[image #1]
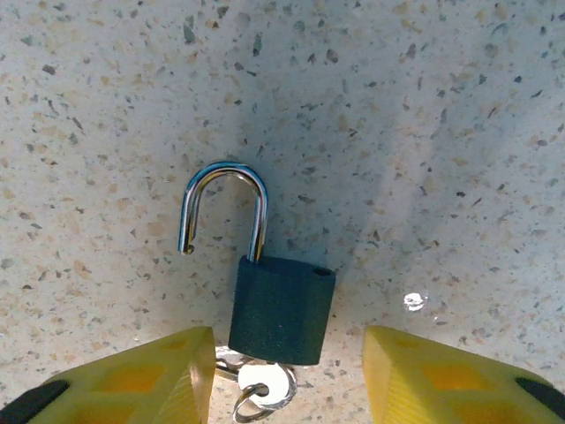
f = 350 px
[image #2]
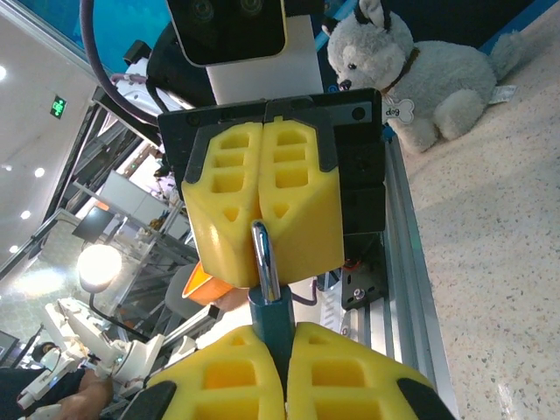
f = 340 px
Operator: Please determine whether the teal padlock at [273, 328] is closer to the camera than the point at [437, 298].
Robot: Yes
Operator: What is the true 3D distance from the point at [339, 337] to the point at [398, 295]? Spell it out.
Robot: Thirteen inches
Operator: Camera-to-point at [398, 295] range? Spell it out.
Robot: Sixteen inches
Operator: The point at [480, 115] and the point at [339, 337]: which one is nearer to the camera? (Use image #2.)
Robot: The point at [339, 337]
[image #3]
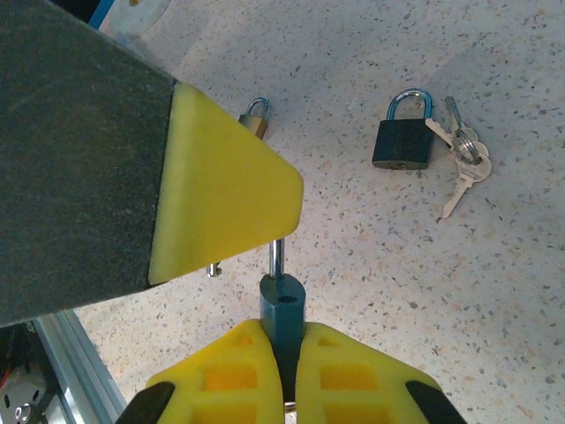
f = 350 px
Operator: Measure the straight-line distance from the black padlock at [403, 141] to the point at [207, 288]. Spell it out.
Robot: Seven inches
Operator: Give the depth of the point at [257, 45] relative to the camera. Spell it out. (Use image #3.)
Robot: Twelve inches
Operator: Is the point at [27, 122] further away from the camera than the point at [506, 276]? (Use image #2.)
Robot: Yes
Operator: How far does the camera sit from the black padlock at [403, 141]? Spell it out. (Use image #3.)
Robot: Eight inches
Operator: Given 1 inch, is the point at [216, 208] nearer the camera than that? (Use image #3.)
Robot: No
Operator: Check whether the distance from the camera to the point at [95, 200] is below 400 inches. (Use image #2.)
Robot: Yes
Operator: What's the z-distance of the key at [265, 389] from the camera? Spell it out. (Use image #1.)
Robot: Four inches
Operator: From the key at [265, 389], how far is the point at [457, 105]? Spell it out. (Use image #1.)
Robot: Four inches
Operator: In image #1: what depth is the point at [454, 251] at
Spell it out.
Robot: Four inches
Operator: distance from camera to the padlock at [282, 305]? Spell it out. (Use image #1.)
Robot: Three inches
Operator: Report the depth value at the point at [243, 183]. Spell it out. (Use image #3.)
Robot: Three inches
